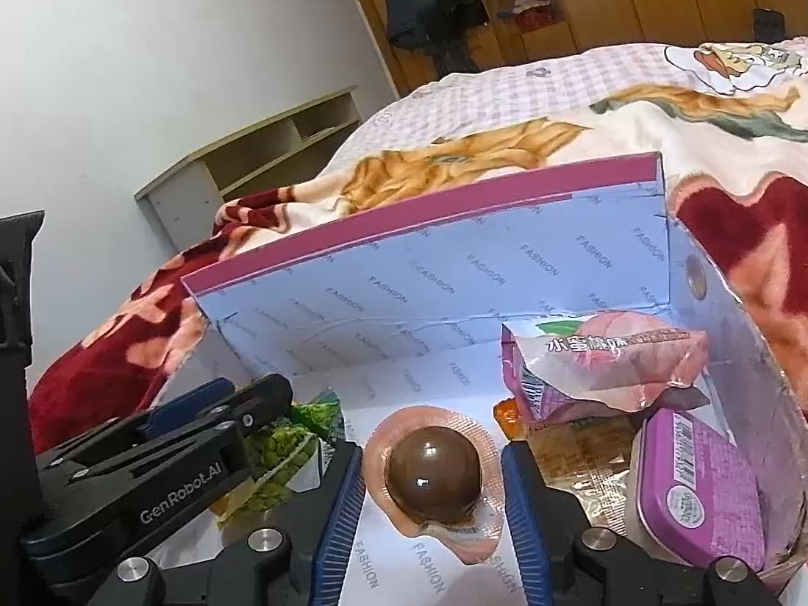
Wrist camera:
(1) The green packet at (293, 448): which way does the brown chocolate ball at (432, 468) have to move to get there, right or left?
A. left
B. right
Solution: A. left
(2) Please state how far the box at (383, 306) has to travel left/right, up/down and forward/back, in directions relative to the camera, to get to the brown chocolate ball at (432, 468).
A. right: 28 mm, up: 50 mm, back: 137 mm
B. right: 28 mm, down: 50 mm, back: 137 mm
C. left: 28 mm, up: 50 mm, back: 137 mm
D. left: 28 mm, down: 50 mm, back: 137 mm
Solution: B. right: 28 mm, down: 50 mm, back: 137 mm
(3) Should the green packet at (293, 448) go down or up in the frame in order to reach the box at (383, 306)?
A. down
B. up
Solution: B. up
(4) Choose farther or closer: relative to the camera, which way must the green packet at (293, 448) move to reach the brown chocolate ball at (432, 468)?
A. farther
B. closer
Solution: B. closer
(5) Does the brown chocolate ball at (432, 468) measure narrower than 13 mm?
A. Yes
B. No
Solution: B. No
